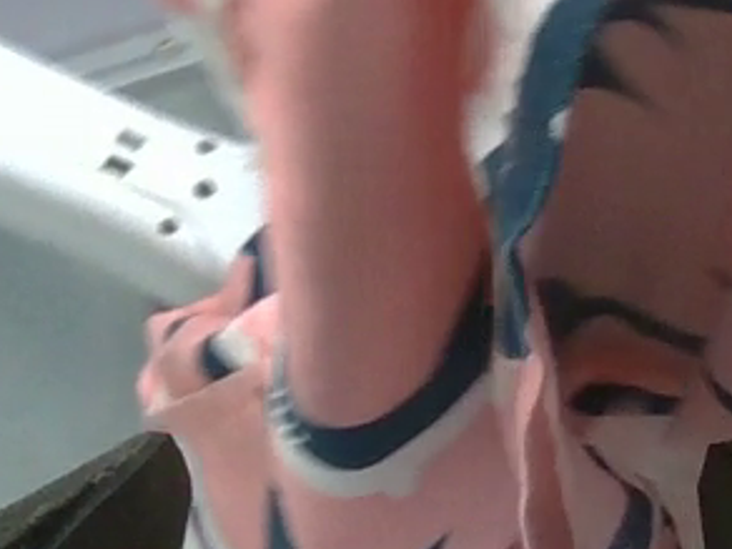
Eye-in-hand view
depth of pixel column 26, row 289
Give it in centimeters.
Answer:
Depth: 61.1 centimeters.
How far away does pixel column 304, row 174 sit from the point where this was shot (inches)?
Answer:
The camera is 4.4 inches from pixel column 304, row 174.
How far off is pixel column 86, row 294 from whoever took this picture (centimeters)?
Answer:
It's roughly 60.0 centimeters from the lens.
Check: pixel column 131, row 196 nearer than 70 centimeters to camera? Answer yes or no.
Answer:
Yes
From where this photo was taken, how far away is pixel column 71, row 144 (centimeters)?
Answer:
About 38.0 centimeters.
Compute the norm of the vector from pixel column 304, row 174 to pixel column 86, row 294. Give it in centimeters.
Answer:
Looks like 50.9 centimeters.
